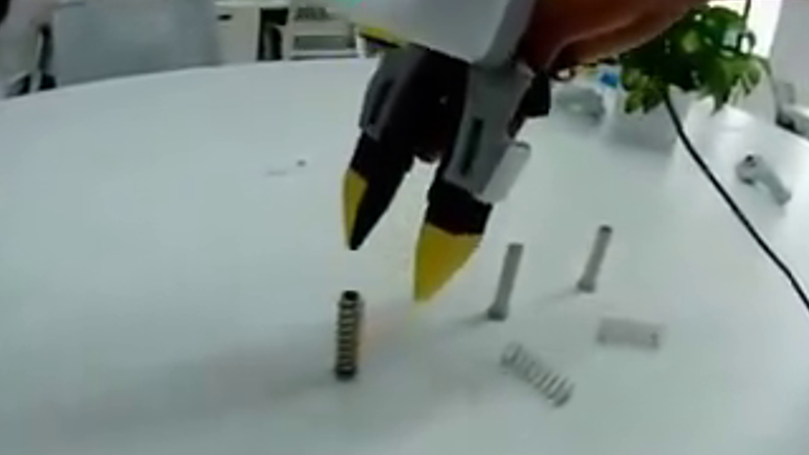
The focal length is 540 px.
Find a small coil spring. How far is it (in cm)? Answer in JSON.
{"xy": [522, 362], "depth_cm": 35.8}
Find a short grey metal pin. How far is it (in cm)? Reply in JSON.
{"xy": [514, 248], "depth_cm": 37.2}
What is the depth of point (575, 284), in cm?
46.0
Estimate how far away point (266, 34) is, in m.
2.869
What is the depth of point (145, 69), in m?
1.026
